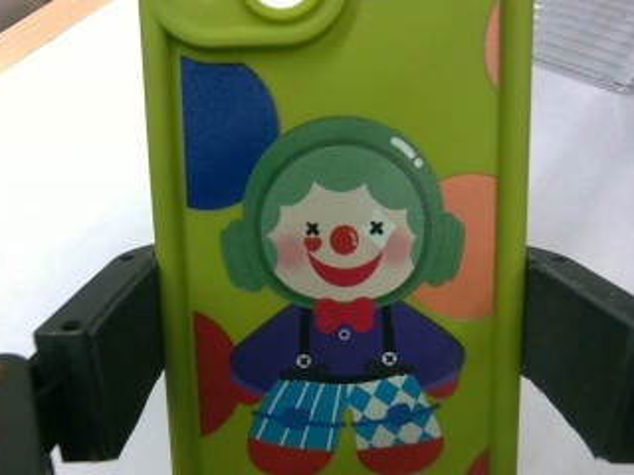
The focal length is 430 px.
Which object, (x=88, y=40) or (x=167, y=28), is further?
(x=88, y=40)

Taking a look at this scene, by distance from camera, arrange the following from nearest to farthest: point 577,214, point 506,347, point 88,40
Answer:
point 506,347
point 577,214
point 88,40

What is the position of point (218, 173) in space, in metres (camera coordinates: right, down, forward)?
(-0.018, -0.012, 0.077)

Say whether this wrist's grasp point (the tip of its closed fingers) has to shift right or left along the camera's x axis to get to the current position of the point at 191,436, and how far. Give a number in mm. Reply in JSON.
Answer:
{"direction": "left", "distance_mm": 30}

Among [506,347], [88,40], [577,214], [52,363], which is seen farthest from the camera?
[88,40]

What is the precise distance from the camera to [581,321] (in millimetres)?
70

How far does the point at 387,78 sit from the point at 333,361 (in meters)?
0.053

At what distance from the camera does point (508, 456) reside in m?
0.088

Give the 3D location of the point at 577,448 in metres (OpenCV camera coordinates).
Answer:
(0.097, 0.079, 0.163)

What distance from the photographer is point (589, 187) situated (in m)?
0.220

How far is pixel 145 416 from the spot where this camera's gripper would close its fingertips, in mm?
123

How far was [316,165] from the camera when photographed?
0.077 metres

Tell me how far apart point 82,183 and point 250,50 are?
0.704 feet

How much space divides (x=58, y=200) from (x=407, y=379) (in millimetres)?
235

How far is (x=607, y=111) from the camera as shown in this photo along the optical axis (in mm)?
244

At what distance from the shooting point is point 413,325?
0.082m

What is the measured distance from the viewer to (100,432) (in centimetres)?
6.2

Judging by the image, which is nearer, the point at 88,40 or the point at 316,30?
the point at 316,30

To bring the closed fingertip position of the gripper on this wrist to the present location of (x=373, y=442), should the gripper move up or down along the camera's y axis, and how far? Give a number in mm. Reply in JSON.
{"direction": "down", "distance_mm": 33}

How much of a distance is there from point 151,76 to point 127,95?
24.1 cm

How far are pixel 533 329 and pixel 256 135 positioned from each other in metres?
0.062

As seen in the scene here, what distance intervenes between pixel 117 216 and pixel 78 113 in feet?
0.316

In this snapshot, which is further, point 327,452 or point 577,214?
point 577,214

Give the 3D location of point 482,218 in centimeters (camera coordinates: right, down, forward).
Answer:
(3.0, -0.3, 8.0)

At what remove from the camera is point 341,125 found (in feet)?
0.251

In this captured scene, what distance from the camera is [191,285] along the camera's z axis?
8.0 cm

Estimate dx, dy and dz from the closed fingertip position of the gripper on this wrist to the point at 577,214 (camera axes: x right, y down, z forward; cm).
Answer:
(12.1, -1.9, 9.9)
